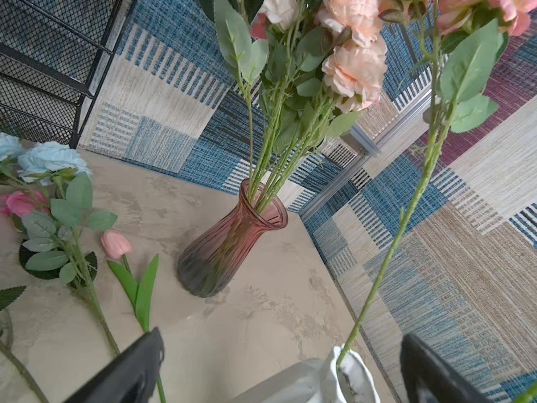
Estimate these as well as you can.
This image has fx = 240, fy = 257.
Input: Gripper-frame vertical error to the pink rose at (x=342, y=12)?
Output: The up/down move of the end effector in its own frame that lines it up with the pink rose at (x=342, y=12) is 5.7 inches up.
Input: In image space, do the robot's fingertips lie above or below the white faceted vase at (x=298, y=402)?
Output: In the image, the robot's fingertips are above the white faceted vase at (x=298, y=402).
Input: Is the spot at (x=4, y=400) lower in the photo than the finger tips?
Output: Yes.
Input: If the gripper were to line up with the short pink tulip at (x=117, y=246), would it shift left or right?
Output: Left.
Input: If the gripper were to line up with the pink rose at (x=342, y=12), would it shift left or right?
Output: Right.
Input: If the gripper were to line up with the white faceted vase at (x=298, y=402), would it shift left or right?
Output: Right.
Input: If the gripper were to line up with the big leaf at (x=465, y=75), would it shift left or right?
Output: Right.
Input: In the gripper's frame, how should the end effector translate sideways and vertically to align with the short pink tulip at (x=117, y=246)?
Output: The gripper should go 10.2 inches to the left and 5.2 inches down.
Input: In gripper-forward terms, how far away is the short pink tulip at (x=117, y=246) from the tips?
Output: The short pink tulip at (x=117, y=246): 10.0 inches.
